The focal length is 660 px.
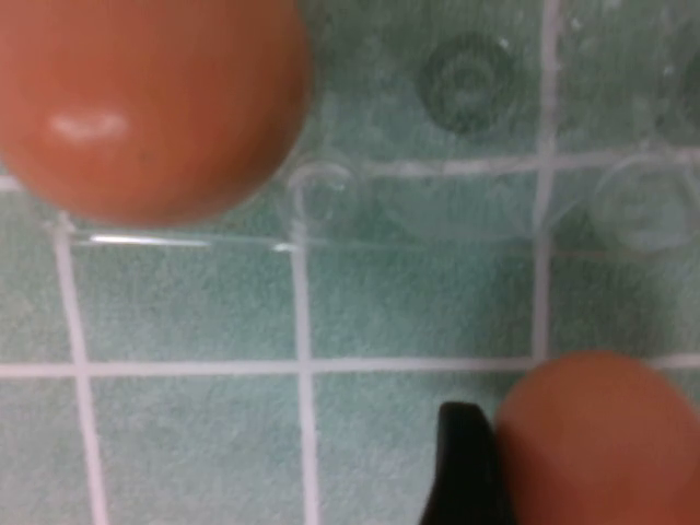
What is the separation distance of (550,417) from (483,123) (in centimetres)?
5.7

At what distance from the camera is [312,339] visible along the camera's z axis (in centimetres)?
14.3

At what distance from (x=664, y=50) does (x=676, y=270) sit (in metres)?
0.043

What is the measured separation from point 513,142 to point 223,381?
0.079 meters

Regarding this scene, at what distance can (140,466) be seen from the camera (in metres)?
0.152

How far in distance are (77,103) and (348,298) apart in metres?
0.071

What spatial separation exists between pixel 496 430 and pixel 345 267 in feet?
0.147

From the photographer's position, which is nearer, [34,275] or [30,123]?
[30,123]

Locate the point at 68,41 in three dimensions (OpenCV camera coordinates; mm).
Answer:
(-35, -29, 83)

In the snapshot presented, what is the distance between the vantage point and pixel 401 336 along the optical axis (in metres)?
0.142

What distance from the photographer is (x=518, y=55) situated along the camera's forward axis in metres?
0.127

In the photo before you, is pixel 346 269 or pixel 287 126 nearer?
pixel 287 126

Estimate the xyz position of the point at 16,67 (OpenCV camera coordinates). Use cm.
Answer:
(-4.1, -2.6, 8.3)

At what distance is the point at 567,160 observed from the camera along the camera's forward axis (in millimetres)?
131

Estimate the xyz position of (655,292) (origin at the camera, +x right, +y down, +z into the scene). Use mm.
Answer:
(63, 3, 137)

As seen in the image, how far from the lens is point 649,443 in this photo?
0.103 metres

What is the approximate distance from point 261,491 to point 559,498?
0.245 feet

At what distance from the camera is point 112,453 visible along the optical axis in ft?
0.498

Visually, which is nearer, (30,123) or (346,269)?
(30,123)

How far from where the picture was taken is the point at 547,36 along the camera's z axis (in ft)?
0.413

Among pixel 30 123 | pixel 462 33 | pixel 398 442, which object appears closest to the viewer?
pixel 30 123

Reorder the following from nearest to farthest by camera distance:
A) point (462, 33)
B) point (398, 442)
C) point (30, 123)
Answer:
point (30, 123)
point (462, 33)
point (398, 442)

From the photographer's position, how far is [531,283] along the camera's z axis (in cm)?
13.7
